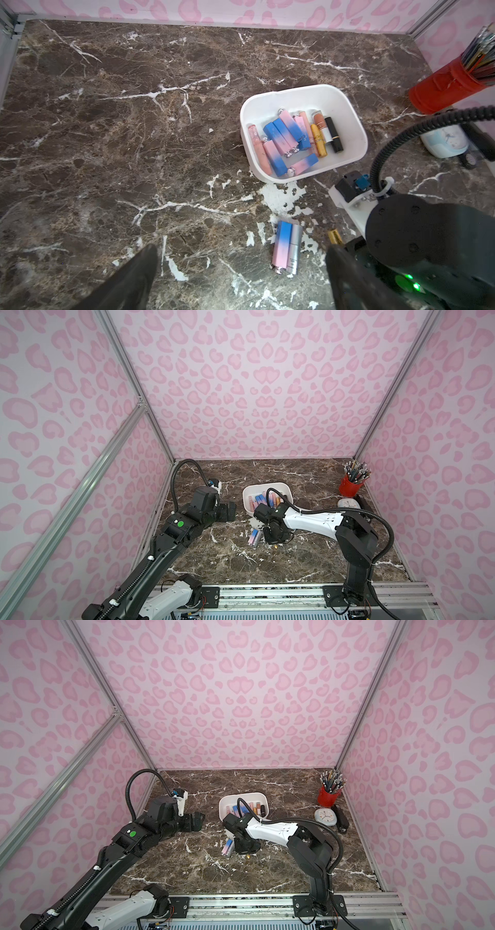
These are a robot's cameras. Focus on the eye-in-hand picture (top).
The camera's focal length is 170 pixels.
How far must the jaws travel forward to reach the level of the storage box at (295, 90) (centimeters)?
31 centimeters

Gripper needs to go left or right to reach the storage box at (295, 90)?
right

